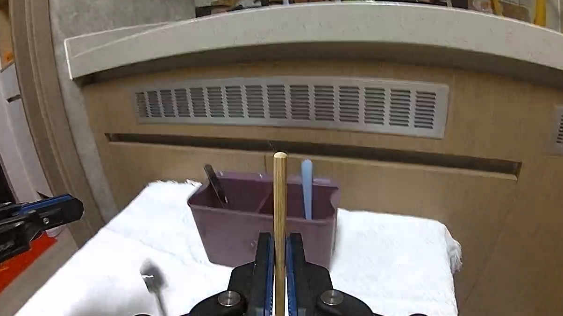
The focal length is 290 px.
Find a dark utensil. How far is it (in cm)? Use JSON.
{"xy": [209, 170], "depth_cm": 41.1}
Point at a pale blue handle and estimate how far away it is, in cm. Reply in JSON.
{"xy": [305, 164], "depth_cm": 37.5}
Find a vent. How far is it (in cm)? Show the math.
Location: (328, 102)
Edges: (289, 126), (291, 76)
Span in the image = sqrt((291 - 289)^2 + (126 - 76)^2) = 50 px
True span ≈ 7.9 cm
Depth = focal length * true span / span in the image = 290 * 7.9 / 50 = 45.8 cm
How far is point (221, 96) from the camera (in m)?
0.48
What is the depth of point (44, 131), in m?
0.53
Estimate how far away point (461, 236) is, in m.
0.43
